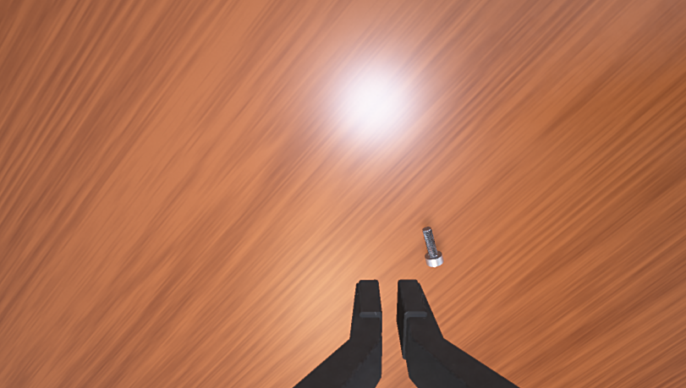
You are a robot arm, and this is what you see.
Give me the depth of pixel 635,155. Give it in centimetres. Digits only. 21.9
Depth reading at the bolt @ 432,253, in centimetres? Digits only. 23.7
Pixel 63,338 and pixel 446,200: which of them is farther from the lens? pixel 63,338
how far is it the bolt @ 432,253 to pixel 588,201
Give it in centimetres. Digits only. 10.2
